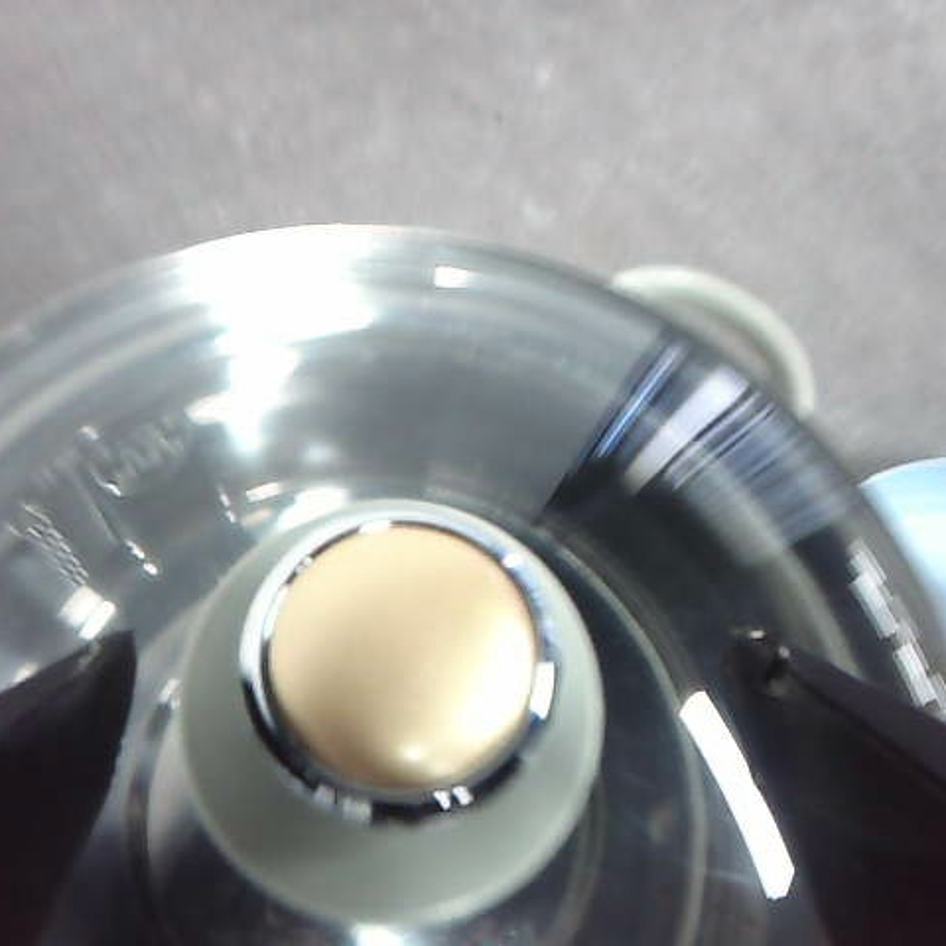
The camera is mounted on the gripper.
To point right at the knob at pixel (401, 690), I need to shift 0.5 centimetres left and 0.2 centimetres down.
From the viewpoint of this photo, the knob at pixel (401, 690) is 12.7 centimetres away.
